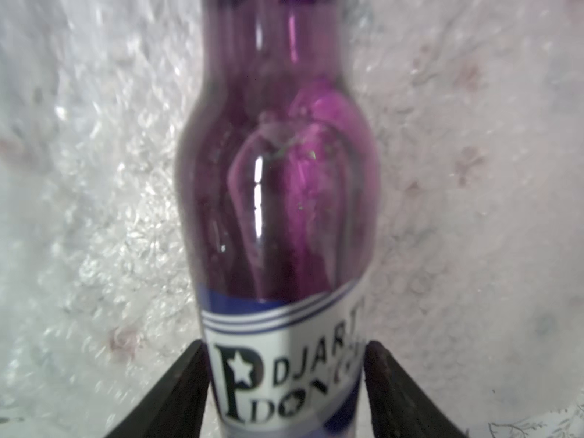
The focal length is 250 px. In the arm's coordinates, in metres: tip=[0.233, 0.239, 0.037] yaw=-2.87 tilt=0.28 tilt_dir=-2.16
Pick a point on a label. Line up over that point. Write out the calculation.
Label: pixel (268, 403)
Where the gripper would land: (277, 313)
Gap right in the picture ≈ -0.011 m
Gap up in the picture ≈ 0.012 m (measured parallel to the ground, though from here the point appears below the landing spot)
Picture right, in the arm's axes = (cos(yaw), sin(yaw)) = (cos(-2.87), sin(-2.87)) = (-0.963, -0.268)
Picture up, in the arm's axes = (-sin(yaw), cos(yaw)) = (0.268, -0.963)
Move = gap right * picture right + gap up * picture up = -0.011 * (-0.963, -0.268) + 0.012 * (0.268, -0.963) = (0.014, -0.009) m
New position = tip + move = (0.233, 0.239) + (0.014, -0.009) = (0.247, 0.230) m
Distance to move = sqrt(0.014^2 + (-0.009)^2) = 0.017 m
Already lined up (within 0.02 m)? 0.017 < 0.02, so yes
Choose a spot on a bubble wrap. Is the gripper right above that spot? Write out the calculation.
Bubble wrap: pixel (499, 91)
Where the gripper would land: (277, 313)
Gap right in the picture ≈ 0.096 m
Gap up in the picture ≈ 0.094 m
Picture right, in the arm's axes = (cos(yaw), sin(yaw)) = (cos(-2.87), sin(-2.87)) = (-0.963, -0.268)
Picture up, in the arm's axes = (-sin(yaw), cos(yaw)) = (0.268, -0.963)
Move = gap right * picture right + gap up * picture up = 0.096 * (-0.963, -0.268) + 0.094 * (0.268, -0.963) = (-0.067, -0.116) m
New position = tip + move = (0.233, 0.239) + (-0.067, -0.116) = (0.166, 0.123) m
Distance to move = sqrt((-0.067)^2 + (-0.116)^2) = 0.134 m
Lined up (within 0.02 m)? 0.134 >= 0.02, so no
